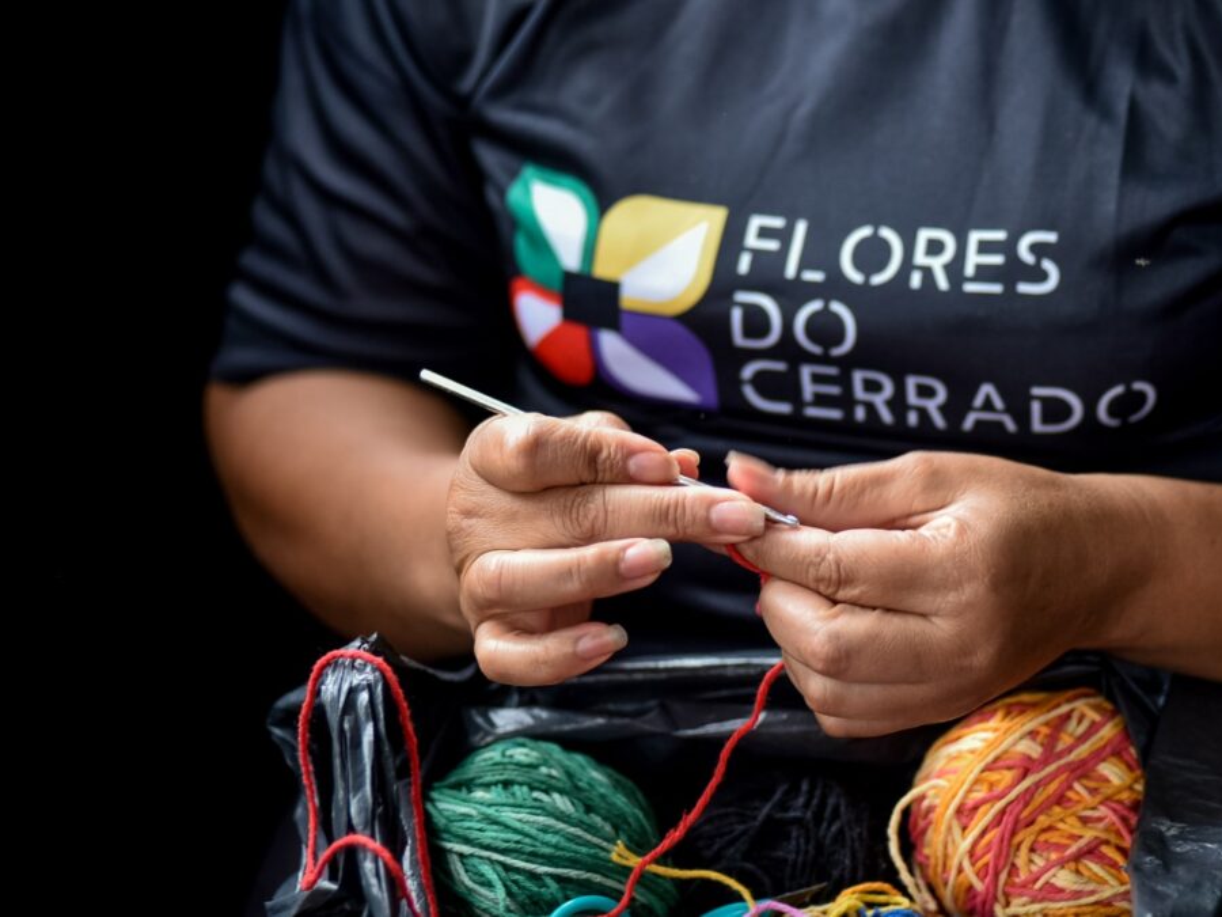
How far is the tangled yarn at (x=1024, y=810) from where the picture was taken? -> 79.8 cm.
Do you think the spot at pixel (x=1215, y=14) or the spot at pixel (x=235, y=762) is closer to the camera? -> The spot at pixel (x=1215, y=14).
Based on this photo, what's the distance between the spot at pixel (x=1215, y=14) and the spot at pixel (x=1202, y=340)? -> 11.8 cm.
